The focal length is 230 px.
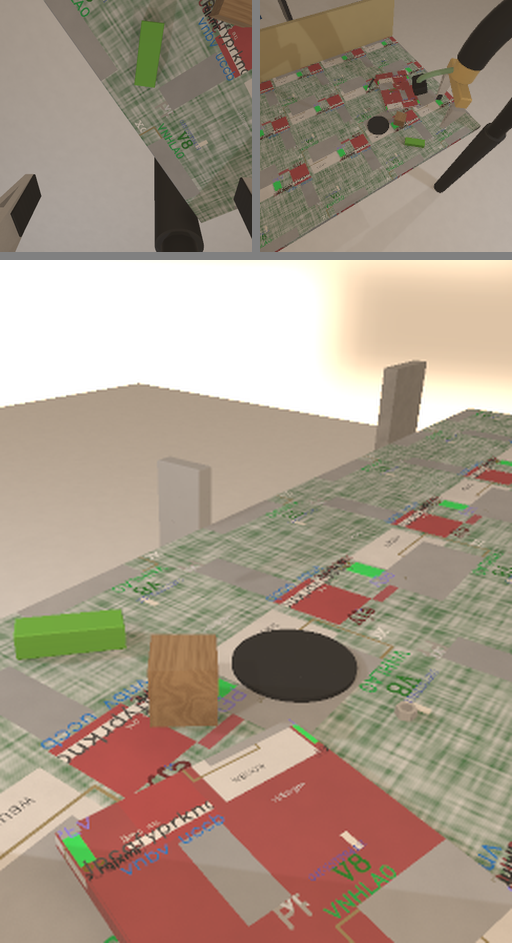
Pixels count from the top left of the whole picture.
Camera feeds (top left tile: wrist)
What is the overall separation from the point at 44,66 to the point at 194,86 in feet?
3.63

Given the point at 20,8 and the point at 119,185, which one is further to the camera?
the point at 119,185

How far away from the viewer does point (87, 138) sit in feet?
4.55

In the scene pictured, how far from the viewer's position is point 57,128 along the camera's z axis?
138.5cm

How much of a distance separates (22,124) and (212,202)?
1.28 meters

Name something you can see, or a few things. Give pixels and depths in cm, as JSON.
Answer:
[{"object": "block", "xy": [148, 53], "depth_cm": 28.7}, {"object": "cube", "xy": [239, 11], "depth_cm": 23.9}]

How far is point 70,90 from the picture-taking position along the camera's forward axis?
127.9 cm

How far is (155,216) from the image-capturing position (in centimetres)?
47.4

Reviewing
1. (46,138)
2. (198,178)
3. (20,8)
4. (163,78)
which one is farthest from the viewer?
(46,138)

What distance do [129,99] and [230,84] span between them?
0.14 meters

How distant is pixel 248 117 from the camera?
0.33 metres

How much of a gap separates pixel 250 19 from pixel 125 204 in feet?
4.83

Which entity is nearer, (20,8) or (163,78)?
(163,78)

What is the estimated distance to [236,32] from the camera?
0.936 ft

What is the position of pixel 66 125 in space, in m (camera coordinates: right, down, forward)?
(-0.357, -0.002, 1.370)

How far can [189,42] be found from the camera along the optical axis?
296 millimetres

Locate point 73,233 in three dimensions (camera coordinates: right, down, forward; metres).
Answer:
(-0.397, 0.808, 1.717)

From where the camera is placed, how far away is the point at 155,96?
33.0 cm
